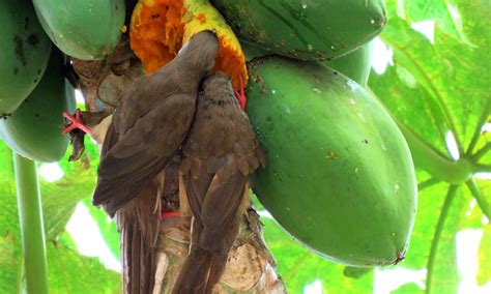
What does the green papaya fruit at (331, 163) measure lengthwise in cm? Leave out the unit.
=> 16.0
Camera distance of the green papaya fruit at (331, 163) in cm? Leave out the unit.
=> 87.7
With the gripper opened to 23 cm, will the green papaya fruit at (331, 163) fit between the fingers?
=> Yes
